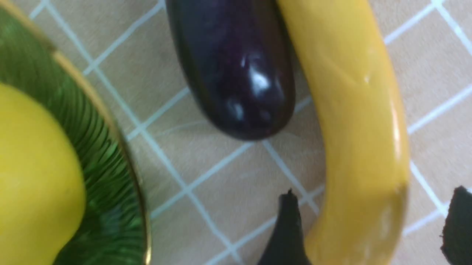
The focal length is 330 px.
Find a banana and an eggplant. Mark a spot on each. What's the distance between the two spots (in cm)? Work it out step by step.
Banana: at (361, 110), depth ≈ 13.2 cm
Eggplant: at (236, 62), depth ≈ 13.1 cm
Difference across the image ≈ 5.3 cm
Depth difference = 13.2 - 13.1 = 0.1 cm
Total distance = sqrt(difference across the image^2 + depth difference^2) = sqrt(5.3^2 + 0.1^2) = 5.3 cm
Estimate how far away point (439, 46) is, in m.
0.152
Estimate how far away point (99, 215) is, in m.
0.178
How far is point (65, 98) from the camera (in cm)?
16.4
